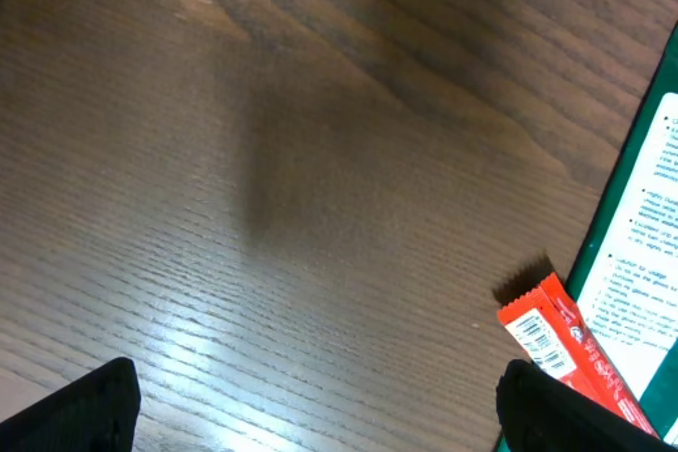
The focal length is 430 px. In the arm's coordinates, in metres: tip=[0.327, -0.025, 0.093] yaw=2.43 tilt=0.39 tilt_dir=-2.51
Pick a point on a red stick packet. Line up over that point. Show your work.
Red stick packet: at (540, 318)
Where the gripper would land: (294, 288)
Error right in the picture ≈ 0.108 m
Error up in the picture ≈ -0.011 m
Picture right, in the arm's axes = (cos(yaw), sin(yaw)) = (cos(2.43), sin(2.43)) = (-0.757, 0.653)
Picture up, in the arm's axes = (-sin(yaw), cos(yaw)) = (-0.653, -0.757)
Move = error right × picture right + error up × picture up = 0.108 × (-0.757, 0.653) + (-0.011) × (-0.653, -0.757) = (-0.075, 0.079) m
Goal = tip + move = (0.327, -0.025) + (-0.075, 0.079) = (0.252, 0.054) m
Length of the move = √((-0.075)² + 0.079²) = 0.109 m
Lined up before the move (within 0.02 m)? 0.109 ≥ 0.02, so no
